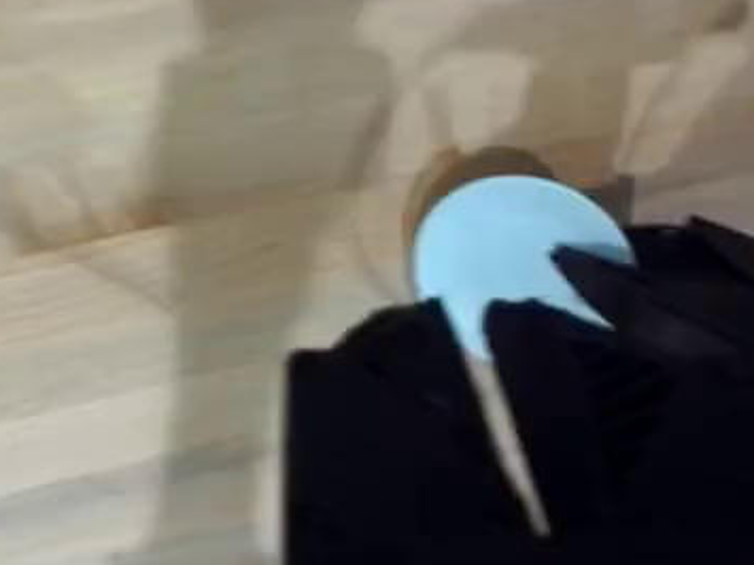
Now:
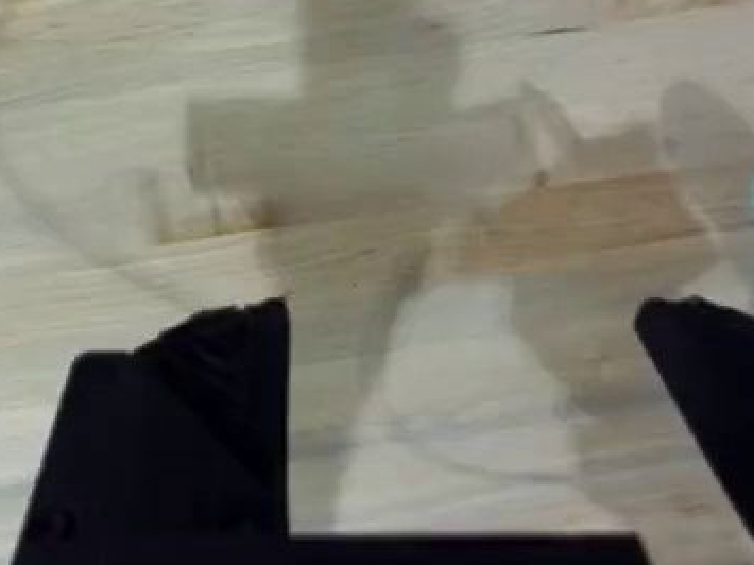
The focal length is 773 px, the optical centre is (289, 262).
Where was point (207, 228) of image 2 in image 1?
[80, 233]
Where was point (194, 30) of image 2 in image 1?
out of view
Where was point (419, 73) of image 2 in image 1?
[314, 40]
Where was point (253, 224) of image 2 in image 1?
[134, 224]
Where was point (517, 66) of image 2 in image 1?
[423, 28]
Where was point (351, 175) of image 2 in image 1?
[243, 160]
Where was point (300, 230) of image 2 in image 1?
[189, 226]
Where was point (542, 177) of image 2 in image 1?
[454, 150]
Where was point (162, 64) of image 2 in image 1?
[6, 42]
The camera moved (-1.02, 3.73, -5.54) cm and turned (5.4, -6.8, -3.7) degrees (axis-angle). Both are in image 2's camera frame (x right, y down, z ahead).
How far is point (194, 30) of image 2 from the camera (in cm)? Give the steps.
Same point in image 1: out of view, so can't triangulate
Estimated depth: about 43.3 cm
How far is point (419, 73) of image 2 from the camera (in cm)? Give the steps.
Same point in image 1: (314, 40)
Lens distortion: small
Without the rotation = (314, 40) rotated by (-5.4, 6.8, 3.7) degrees = (417, 120)
Disparity in y = 120 - 73 = 47 px
Pixels from centre = 120 - 262 = -142 px
Depth = (focal length * move down - pixels from centre * move ahead) / disparity = (773 * 3.73 - (-142) * (-5.54)) / 47 = (2883.29 - 786.68) / 47 = 2096.61 / 47 = 44.6 cm
